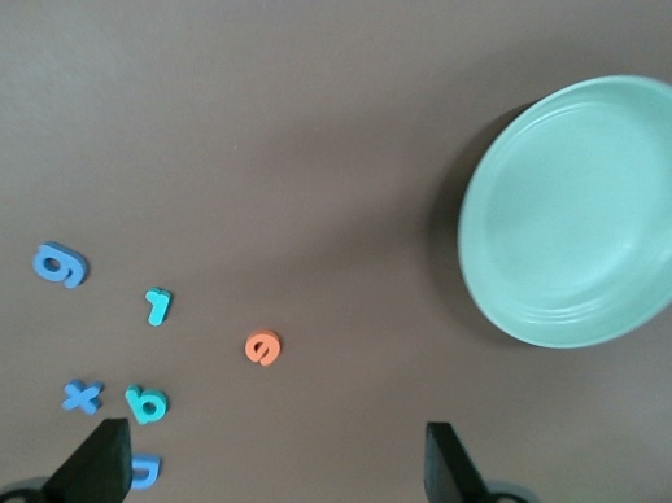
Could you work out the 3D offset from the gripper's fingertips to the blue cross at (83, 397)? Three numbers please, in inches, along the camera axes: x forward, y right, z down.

(8.4, -6.5, 2.0)

